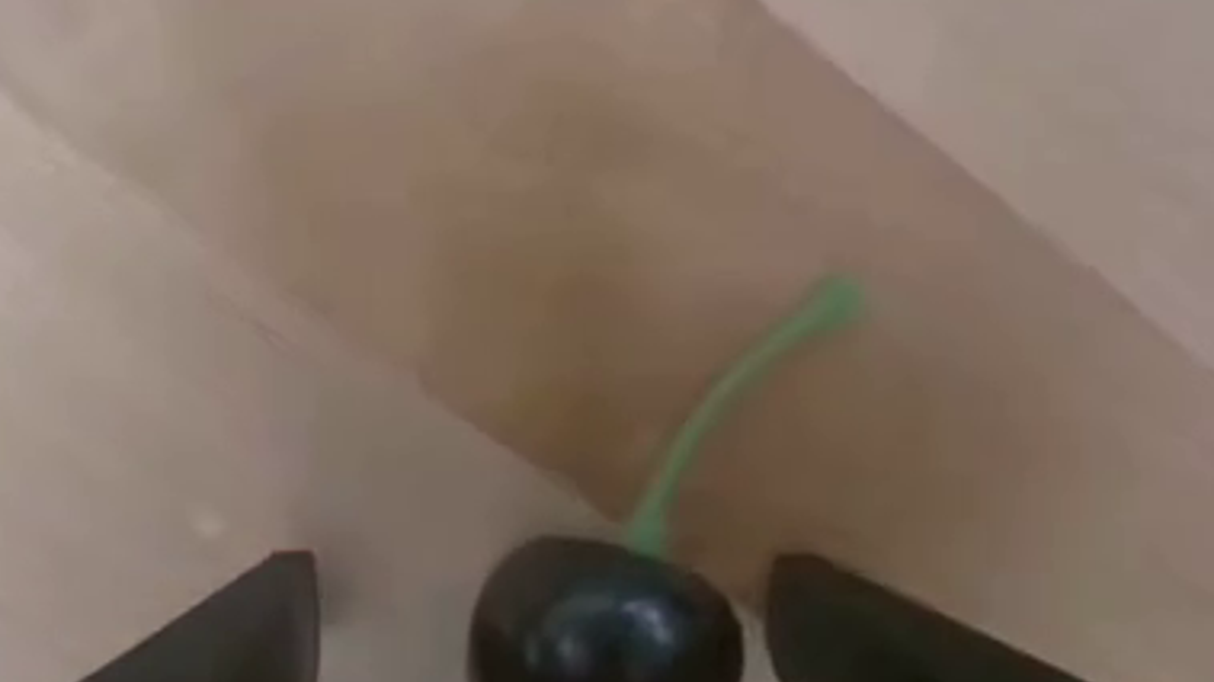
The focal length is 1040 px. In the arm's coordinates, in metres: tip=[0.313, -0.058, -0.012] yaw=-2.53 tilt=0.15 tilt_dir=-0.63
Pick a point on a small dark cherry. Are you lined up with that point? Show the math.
Small dark cherry: at (607, 670)
Going straight down, the gripper lands at: (578, 610)
Offset right in the picture ≈ 0.002 m
Offset up in the picture ≈ -0.002 m
Picture right, in the arm's axes = (cos(yaw), sin(yaw)) = (cos(-2.53), sin(-2.53)) = (-0.819, -0.574)
Picture up, in the arm's axes = (-sin(yaw), cos(yaw)) = (0.574, -0.819)
Move = offset right × picture right + offset up × picture up = 0.002 × (-0.819, -0.574) + (-0.002) × (0.574, -0.819) = (-0.003, 0.000) m
New position = tip + move = (0.313, -0.058) + (-0.003, 0.000) = (0.310, -0.058) m
Length of the move = √((-0.003)² + 0.000²) = 0.003 m
Lined up (within 0.02 m)? 0.003 < 0.02, so yes
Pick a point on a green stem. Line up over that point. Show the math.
Green stem: at (834, 308)
Going straight down, the gripper lands at: (578, 610)
Offset right in the picture ≈ 0.025 m
Offset up in the picture ≈ 0.031 m
Picture right, in the arm's axes = (cos(yaw), sin(yaw)) = (cos(-2.53), sin(-2.53)) = (-0.819, -0.574)
Picture up, in the arm's axes = (-sin(yaw), cos(yaw)) = (0.574, -0.819)
Move = offset right × picture right + offset up × picture up = 0.025 × (-0.819, -0.574) + 0.031 × (0.574, -0.819) = (-0.003, -0.040) m
New position = tip + move = (0.313, -0.058) + (-0.003, -0.040) = (0.310, -0.098) m
Length of the move = √((-0.003)² + (-0.040)²) = 0.040 m
Lined up before the move (within 0.02 m)? 0.040 ≥ 0.02, so no
